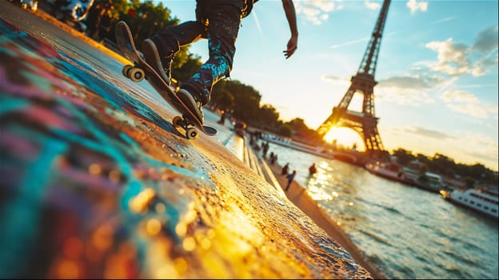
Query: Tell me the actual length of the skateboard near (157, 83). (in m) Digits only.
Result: 0.75
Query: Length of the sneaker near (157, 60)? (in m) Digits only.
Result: 0.27
